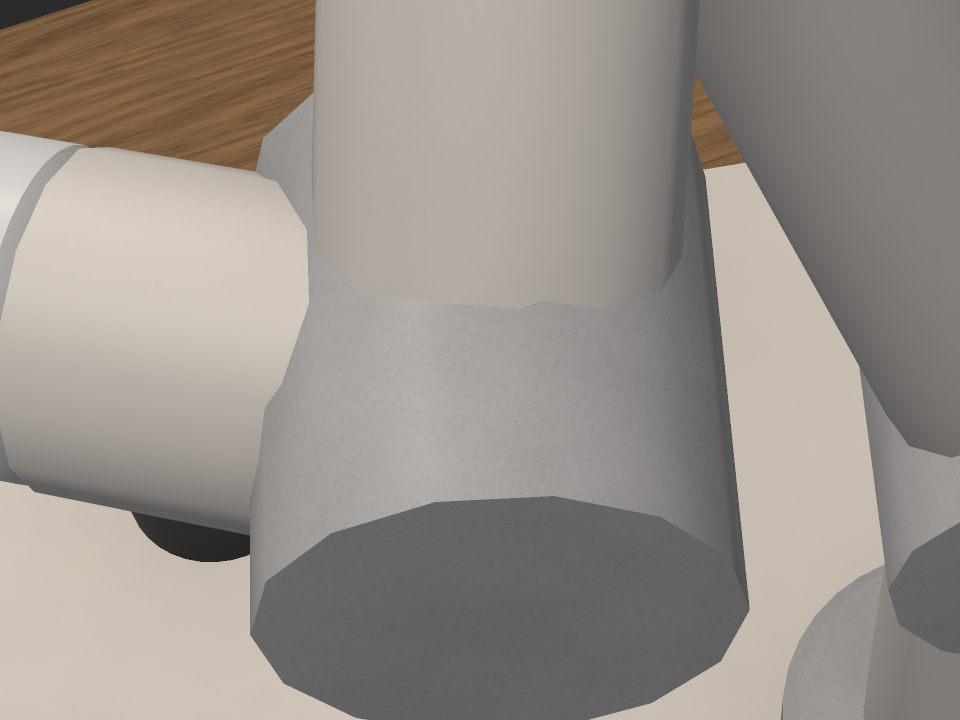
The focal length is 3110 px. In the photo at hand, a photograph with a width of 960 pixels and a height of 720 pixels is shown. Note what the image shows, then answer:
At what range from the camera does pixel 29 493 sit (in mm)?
867

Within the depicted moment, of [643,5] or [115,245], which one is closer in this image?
[643,5]

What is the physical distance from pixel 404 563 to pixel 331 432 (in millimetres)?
21

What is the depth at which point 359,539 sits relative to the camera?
43.6 centimetres

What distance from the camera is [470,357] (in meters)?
0.441

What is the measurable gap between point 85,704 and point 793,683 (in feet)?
0.623

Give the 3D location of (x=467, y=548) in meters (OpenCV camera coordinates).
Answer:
(-0.002, 0.027, 0.440)

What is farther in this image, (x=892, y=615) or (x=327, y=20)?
(x=892, y=615)

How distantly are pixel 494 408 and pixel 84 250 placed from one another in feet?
0.244

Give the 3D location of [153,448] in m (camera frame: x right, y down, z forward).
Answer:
(-0.049, 0.013, 0.470)

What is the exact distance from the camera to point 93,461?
0.477 m

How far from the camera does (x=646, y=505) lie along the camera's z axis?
0.434 metres

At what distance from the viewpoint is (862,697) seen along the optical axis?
2.575 feet

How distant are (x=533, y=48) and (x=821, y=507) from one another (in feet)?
1.445

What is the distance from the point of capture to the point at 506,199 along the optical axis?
440mm

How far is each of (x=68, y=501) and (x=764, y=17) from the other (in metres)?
0.406

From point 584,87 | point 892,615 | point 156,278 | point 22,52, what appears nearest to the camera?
point 584,87

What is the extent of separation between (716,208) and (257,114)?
14.3 centimetres

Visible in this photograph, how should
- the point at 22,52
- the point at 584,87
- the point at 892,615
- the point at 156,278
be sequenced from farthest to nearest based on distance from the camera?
the point at 22,52 → the point at 892,615 → the point at 156,278 → the point at 584,87

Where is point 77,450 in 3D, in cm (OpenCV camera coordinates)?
(-6.2, 1.4, 47.6)

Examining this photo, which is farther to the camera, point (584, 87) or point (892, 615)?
point (892, 615)

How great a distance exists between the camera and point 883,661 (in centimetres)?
74.4

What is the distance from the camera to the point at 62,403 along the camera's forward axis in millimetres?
471
